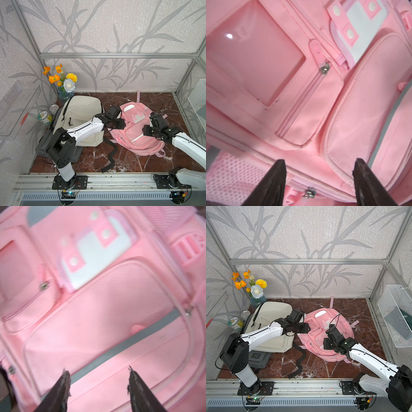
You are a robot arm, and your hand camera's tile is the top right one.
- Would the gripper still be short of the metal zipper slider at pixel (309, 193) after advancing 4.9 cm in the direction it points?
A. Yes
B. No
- B
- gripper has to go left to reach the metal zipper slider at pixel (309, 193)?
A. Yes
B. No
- A
